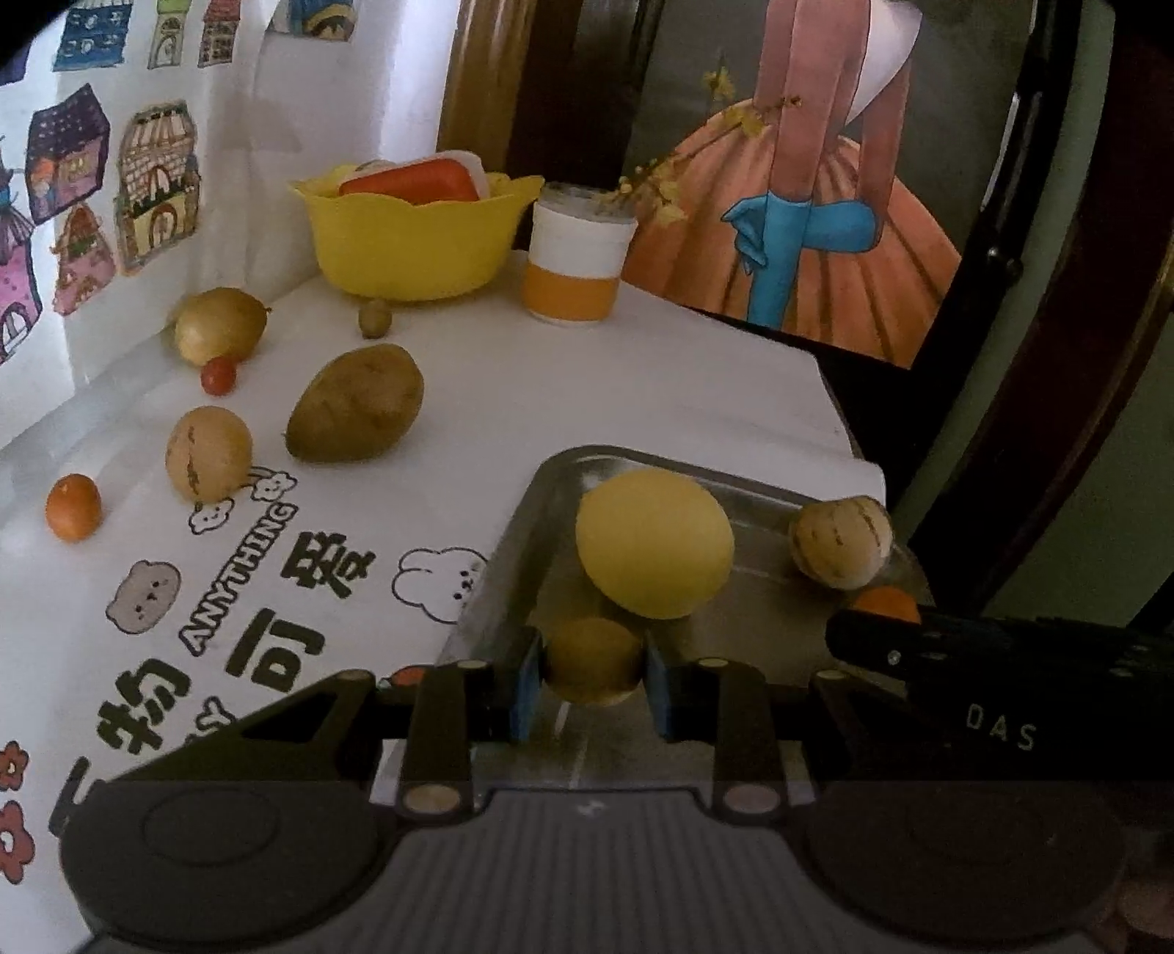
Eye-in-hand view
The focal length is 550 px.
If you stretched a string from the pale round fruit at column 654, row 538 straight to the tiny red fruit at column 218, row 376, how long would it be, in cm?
~27.2 centimetres

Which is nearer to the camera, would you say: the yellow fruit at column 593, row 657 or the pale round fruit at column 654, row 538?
the yellow fruit

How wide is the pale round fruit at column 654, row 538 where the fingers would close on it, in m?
~0.055 metres

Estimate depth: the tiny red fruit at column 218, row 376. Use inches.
~10.4 inches

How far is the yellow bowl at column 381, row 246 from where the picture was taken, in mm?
~336 millimetres

